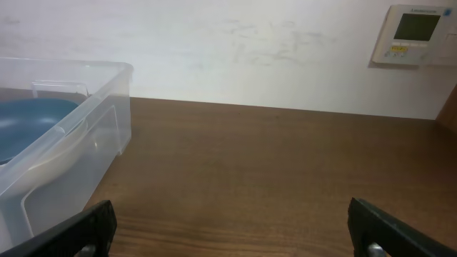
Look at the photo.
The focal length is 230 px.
Compared with the fingertips, the container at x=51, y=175 sits off to the side by 16.8 centimeters left.
The forward offset of the container from the gripper's fingertips along the gripper's axis is 10.8 centimeters.
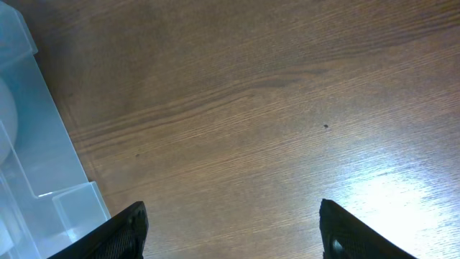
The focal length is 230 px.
Compared with the fingertips, the container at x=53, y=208 sits off to the side by 26.5 centimeters left.
The forward offset of the container from the gripper's fingertips along the gripper's axis is 19.3 centimeters.
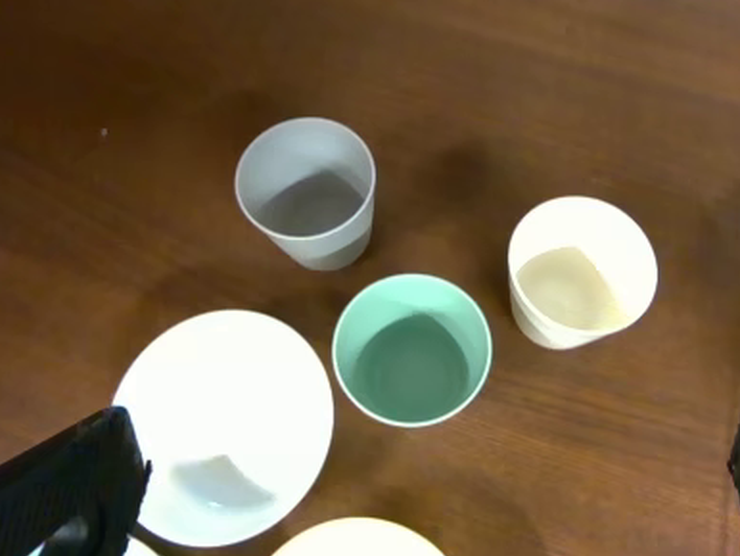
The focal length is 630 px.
Compared with the fingertips, the white bowl at x=223, y=392 sits off to the side by 13.4 centimeters left.
The forward offset of the grey cup at x=303, y=177 from the gripper's fingertips along the gripper's axis is 30.2 centimeters.
